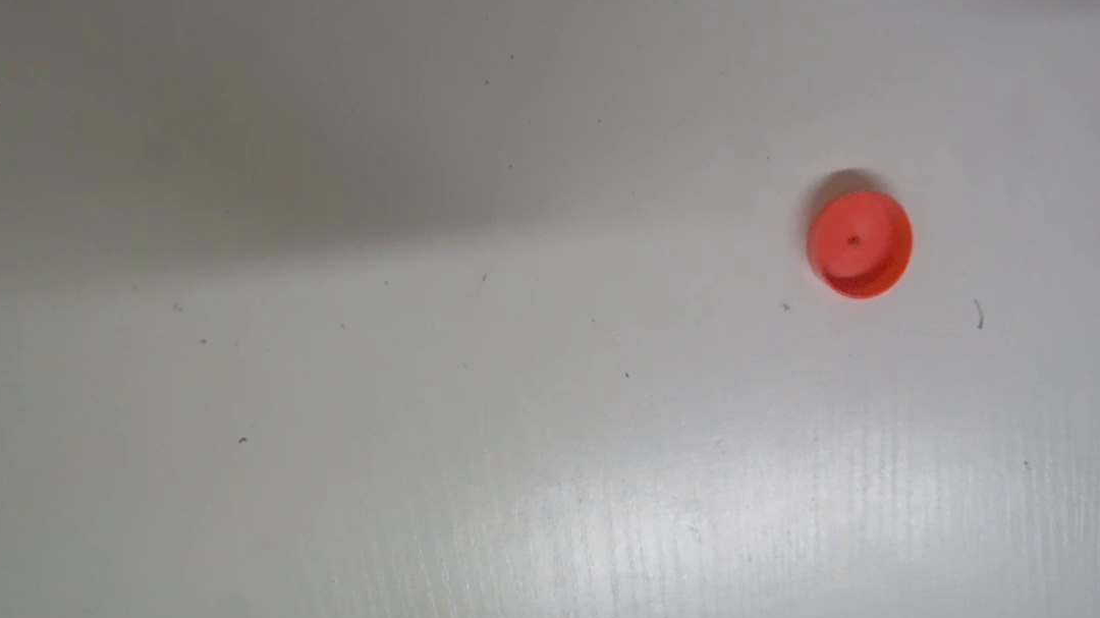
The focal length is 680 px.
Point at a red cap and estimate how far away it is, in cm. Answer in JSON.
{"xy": [864, 234], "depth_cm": 18.2}
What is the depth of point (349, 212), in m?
0.17
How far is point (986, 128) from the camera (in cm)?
18.2
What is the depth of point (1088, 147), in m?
0.19
